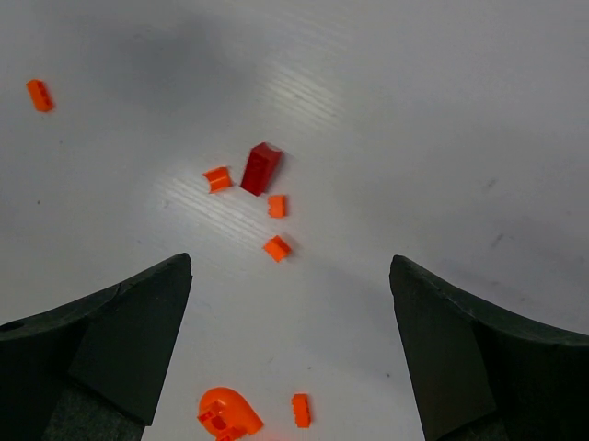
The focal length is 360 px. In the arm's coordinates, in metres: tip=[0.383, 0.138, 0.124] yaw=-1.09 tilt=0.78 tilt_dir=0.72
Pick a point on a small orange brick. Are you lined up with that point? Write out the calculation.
Small orange brick: pixel (274, 247)
Where the gripper would land if lowered straight down: (331, 226)
Gap right in the picture ~ -0.038 m
Gap up in the picture ~ -0.014 m
Picture right, in the arm's axes = (cos(yaw), sin(yaw)) = (cos(-1.09), sin(-1.09)) = (0.462, -0.887)
Picture up, in the arm's axes = (-sin(yaw), cos(yaw)) = (0.887, 0.462)
Move = gap right * picture right + gap up * picture up = -0.038 * (0.462, -0.887) + (-0.014) * (0.887, 0.462) = (-0.030, 0.027) m
Target = tip + move = (0.383, 0.138) + (-0.030, 0.027) = (0.353, 0.165) m
Length of the move = sqrt((-0.030)**2 + 0.027**2) = 0.040 m
Lined up (within 0.02 m)? 0.040 >= 0.02, so no
